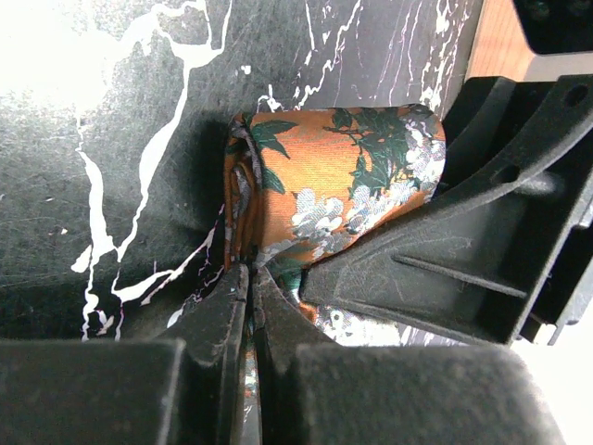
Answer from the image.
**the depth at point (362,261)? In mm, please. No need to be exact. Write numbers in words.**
one hundred forty-six millimetres

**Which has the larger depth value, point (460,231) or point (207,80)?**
point (460,231)

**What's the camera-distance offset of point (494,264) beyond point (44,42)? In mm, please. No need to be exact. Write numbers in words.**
seventy-two millimetres

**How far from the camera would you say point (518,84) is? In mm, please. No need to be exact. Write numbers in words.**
one hundred eighty-one millimetres

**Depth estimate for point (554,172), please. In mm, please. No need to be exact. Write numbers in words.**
one hundred forty-six millimetres

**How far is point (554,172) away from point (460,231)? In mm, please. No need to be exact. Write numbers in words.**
thirty-six millimetres

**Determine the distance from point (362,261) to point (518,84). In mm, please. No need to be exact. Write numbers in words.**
one hundred eight millimetres

